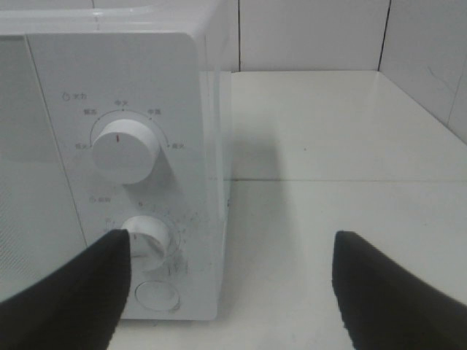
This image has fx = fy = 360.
In the tool frame, the microwave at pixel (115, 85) is offset from the fingertips by 3 inches left, 2 inches up and 4 inches forward.
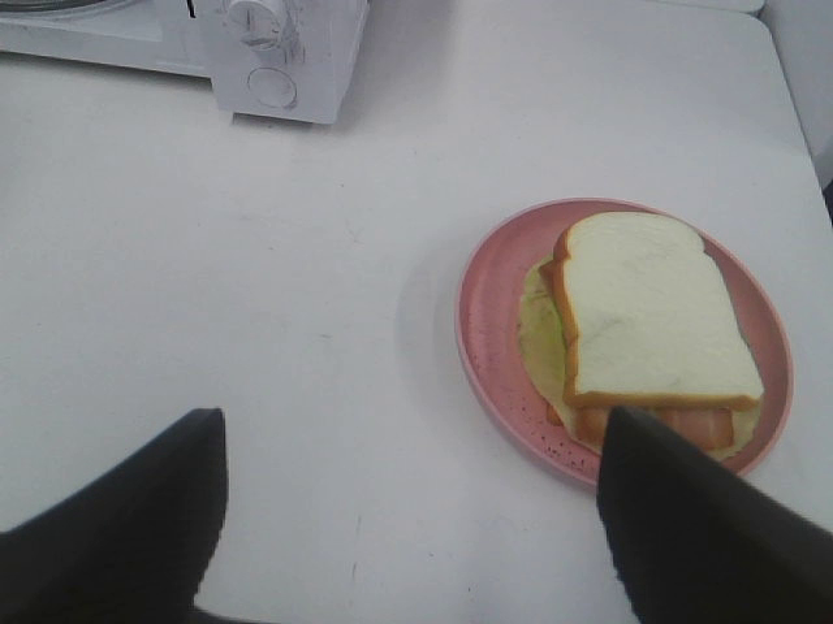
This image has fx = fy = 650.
In the tool frame, the microwave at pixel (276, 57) is offset from the fingertips by 4 inches left, 2 inches up and 15 inches forward.
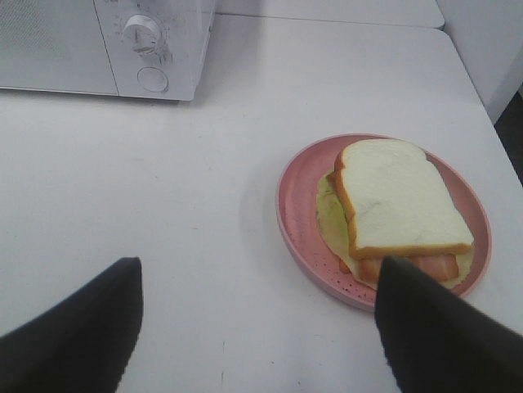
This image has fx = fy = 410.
In the tool frame, the microwave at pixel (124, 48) is offset from the fingertips by 6 inches left, 2 inches up and 15 inches forward.
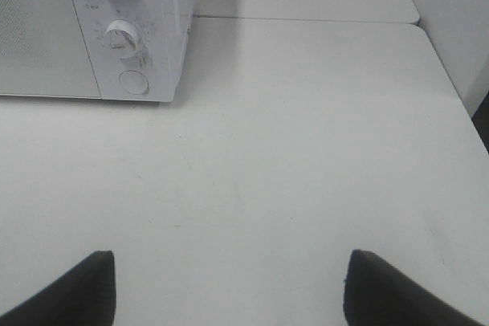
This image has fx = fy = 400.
In the tool frame, the microwave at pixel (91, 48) is offset from the fingertips by 6 inches left, 2 inches up and 15 inches forward.
